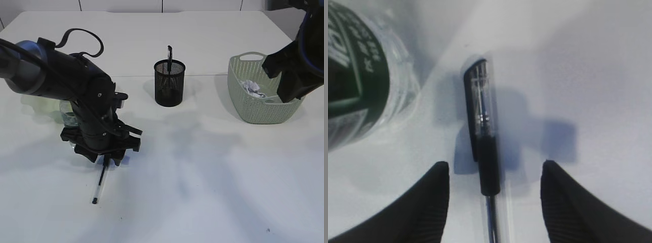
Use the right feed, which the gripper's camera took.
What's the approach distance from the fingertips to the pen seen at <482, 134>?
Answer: 0.009 meters.
